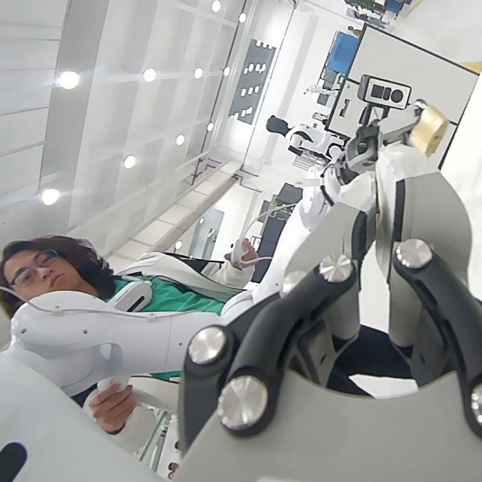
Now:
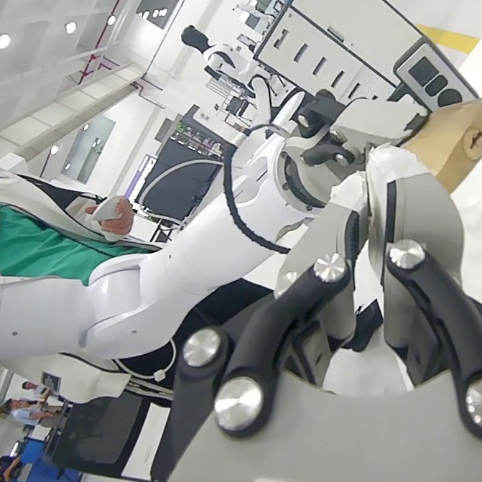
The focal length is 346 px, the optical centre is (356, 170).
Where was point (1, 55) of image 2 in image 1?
[129, 173]
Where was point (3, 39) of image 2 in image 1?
[129, 160]
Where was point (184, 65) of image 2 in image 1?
[273, 150]
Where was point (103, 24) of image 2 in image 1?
[204, 131]
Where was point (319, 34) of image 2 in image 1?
hidden
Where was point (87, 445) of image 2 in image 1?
out of view
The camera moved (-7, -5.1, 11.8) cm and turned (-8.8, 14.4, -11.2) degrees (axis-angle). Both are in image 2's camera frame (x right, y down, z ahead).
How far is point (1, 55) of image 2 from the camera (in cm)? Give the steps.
Same point in image 1: (129, 173)
Lens distortion: too large to triangulate
Depth by eye ~ 367.9 cm
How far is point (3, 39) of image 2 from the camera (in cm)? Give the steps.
Same point in image 1: (129, 160)
Lens distortion: too large to triangulate
Depth by eye ~ 357.8 cm
